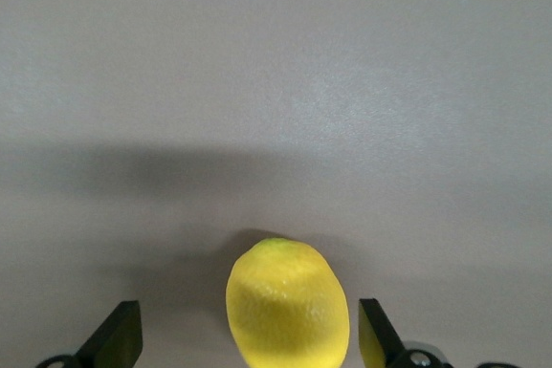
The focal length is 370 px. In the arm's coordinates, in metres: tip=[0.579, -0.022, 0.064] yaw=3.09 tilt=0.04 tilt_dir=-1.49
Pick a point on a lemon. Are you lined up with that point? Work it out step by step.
Lemon: at (286, 302)
Where the gripper would land: (252, 292)
Gap right in the image ≈ 0.016 m
Gap up in the image ≈ -0.003 m
Image right, in the arm's axes = (cos(yaw), sin(yaw)) = (cos(3.09), sin(3.09)) = (-0.999, 0.052)
Image up, in the arm's axes = (-sin(yaw), cos(yaw)) = (-0.052, -0.999)
Move = gap right × image right + gap up × image up = 0.016 × (-0.999, 0.052) + (-0.003) × (-0.052, -0.999) = (-0.016, 0.004) m
Goal = tip + move = (0.579, -0.022) + (-0.016, 0.004) = (0.563, -0.018) m
Distance to move = √((-0.016)² + 0.004²) = 0.016 m
Lined up (within 0.02 m)? 0.016 < 0.02, so yes
